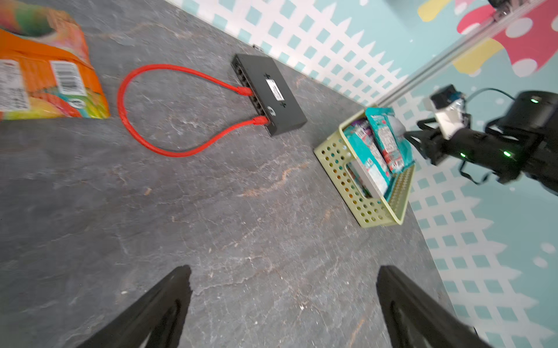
<question>Is the basket at (375, 212) still farther away than 37 cm along the line the tool tip is pointing? Return a boolean.</question>
<answer>false</answer>
<question>Tell me the sideways distance I'd have to cover to line up with the basket at (375, 212).</question>
<answer>right 18.5 cm</answer>
